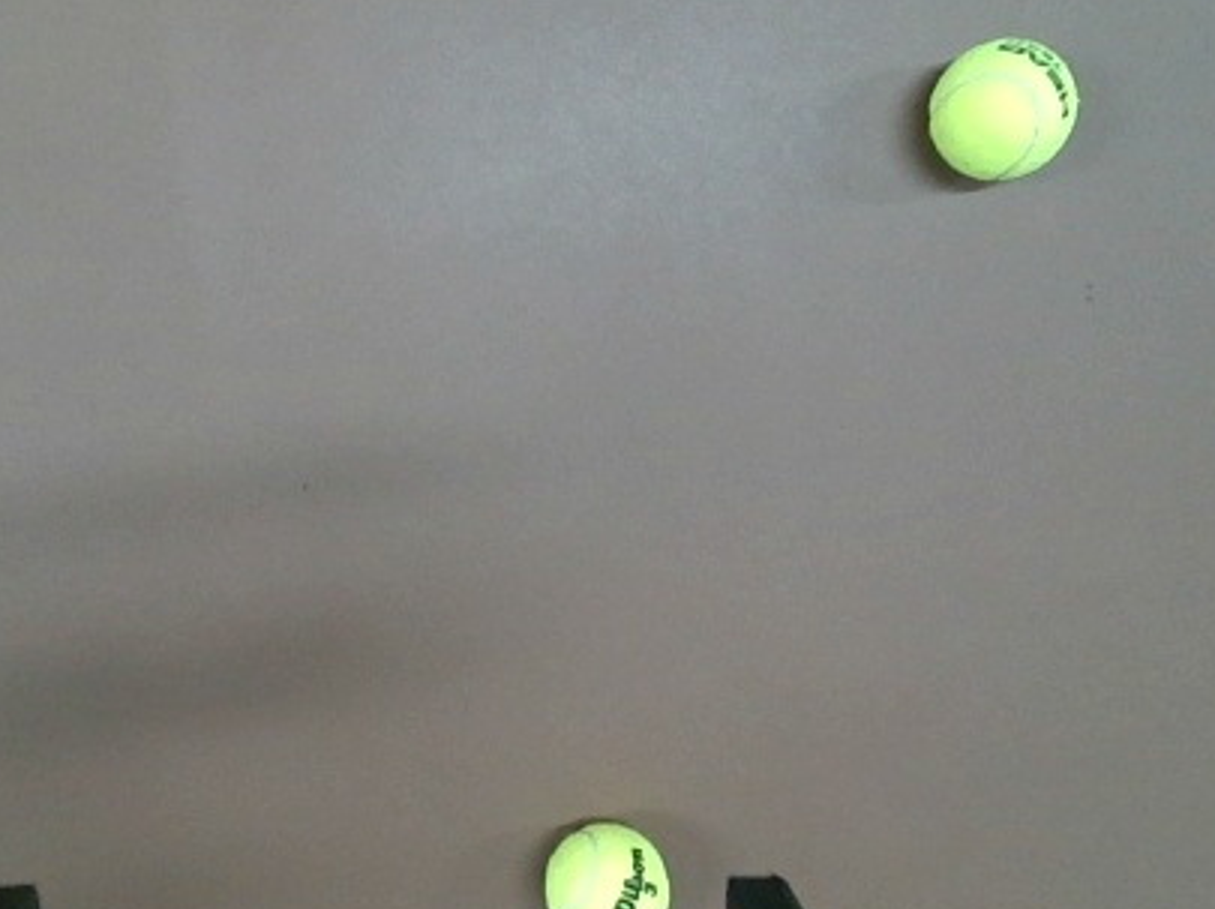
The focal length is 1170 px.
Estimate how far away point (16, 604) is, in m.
0.643
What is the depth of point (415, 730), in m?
0.660
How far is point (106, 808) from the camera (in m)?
0.666
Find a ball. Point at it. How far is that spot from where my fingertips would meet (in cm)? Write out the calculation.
Where the fingertips would meet: pixel (386, 898), depth ≈ 16.4 cm
Ball: pixel (607, 892), depth ≈ 61.8 cm
Ahead = object depth - fingertip depth = 61.8 - 16.4 = 45.4 cm
Right of the fingertips ≈ 8.8 cm
Down from the fingertips ≈ 16.2 cm
Total distance = sqrt(ahead^2 + right^2 + down^2) = sqrt(45.4^2 + 8.8^2 + 16.2^2) = 49.0 cm
